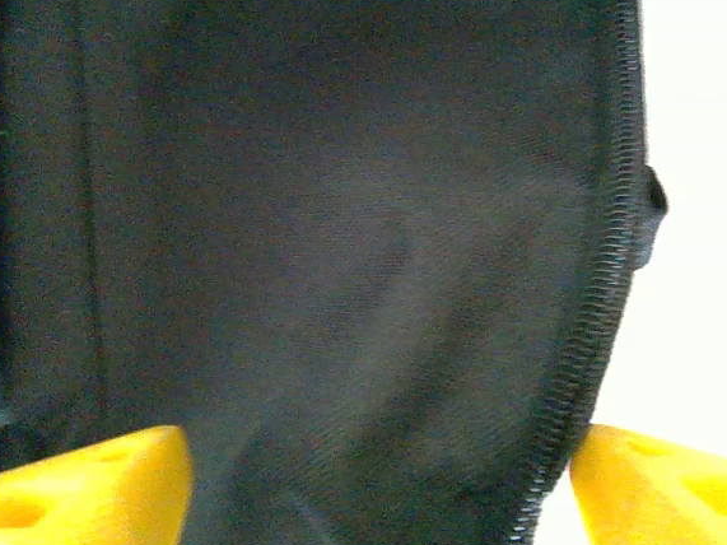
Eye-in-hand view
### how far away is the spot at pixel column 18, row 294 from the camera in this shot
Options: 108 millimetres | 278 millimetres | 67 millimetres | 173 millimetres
173 millimetres

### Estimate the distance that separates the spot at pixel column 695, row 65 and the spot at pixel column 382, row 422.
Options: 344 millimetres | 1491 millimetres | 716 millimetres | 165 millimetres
165 millimetres

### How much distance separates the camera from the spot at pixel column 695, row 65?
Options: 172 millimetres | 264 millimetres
172 millimetres

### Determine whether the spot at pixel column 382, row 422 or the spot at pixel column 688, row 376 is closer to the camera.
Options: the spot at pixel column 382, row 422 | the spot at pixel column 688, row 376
the spot at pixel column 382, row 422

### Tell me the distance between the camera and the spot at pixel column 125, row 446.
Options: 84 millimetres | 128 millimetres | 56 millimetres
84 millimetres

